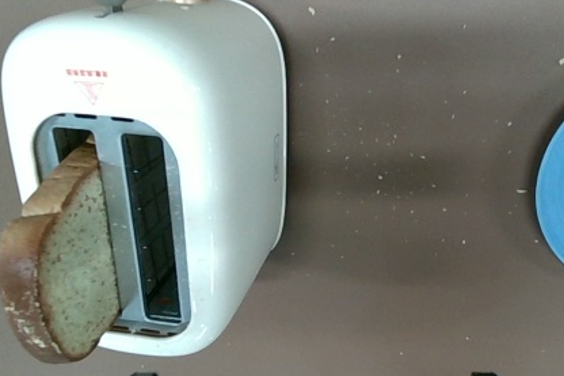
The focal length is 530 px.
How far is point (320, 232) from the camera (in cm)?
48.3
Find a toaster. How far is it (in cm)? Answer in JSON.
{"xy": [170, 78], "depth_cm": 27.4}
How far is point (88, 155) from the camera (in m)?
0.30
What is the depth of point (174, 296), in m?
0.36
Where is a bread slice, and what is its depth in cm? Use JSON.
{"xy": [54, 273], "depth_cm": 26.6}
